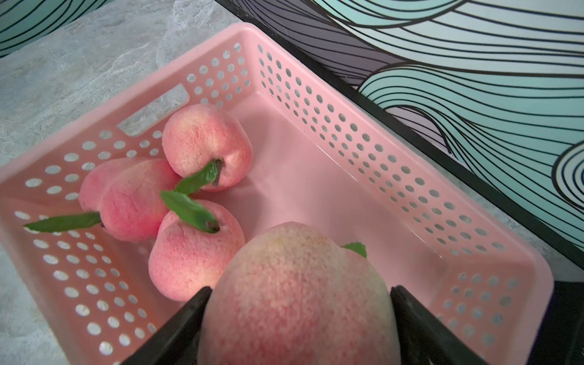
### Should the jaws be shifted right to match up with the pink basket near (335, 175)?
Yes

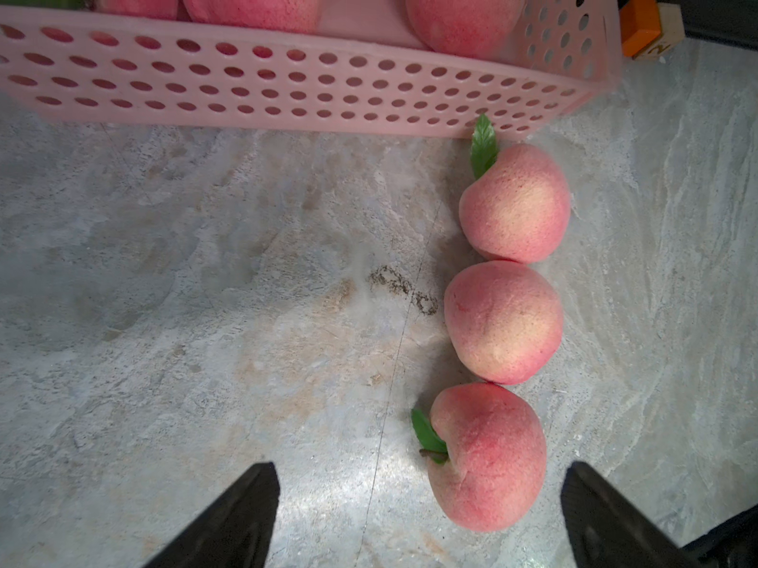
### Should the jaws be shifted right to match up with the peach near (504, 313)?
Yes

